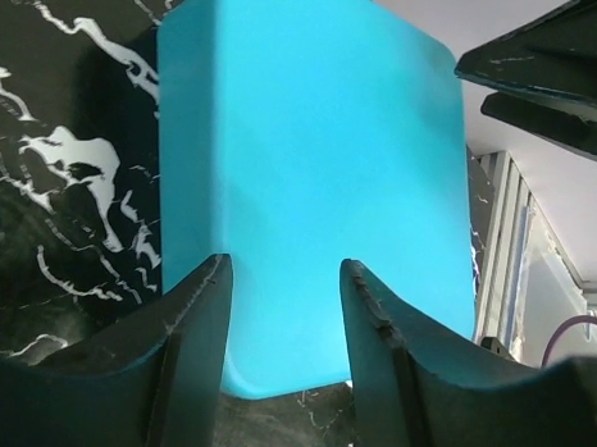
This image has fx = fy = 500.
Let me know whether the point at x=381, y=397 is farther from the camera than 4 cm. Yes
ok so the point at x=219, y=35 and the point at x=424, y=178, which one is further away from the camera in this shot point at x=424, y=178
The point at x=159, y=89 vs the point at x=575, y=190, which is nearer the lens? point at x=159, y=89
